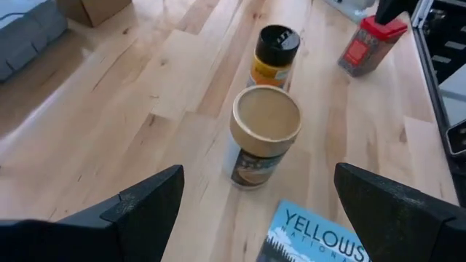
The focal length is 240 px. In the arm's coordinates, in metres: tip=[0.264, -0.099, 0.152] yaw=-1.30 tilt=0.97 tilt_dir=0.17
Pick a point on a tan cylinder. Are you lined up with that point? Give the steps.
Tan cylinder: pixel (266, 135)
Where the gripper would land, going straight down: (223, 241)
Gap right in the image ≈ 0.019 m
Gap up in the image ≈ 0.055 m
Image right, in the arm's axes = (cos(yaw), sin(yaw)) = (cos(-1.30), sin(-1.30)) = (0.267, -0.964)
Image up, in the arm's axes = (-sin(yaw), cos(yaw)) = (0.964, 0.267)
Move = gap right · image right + gap up · image up = 0.019 · (0.267, -0.964) + 0.055 · (0.964, 0.267) = (0.058, -0.004) m
New position = tip + move = (0.264, -0.099) + (0.058, -0.004) = (0.322, -0.103) m
Distance to move = √(0.058² + (-0.004)²) = 0.058 m
Lined up (within 0.02 m)? 0.058 ≥ 0.02, so no
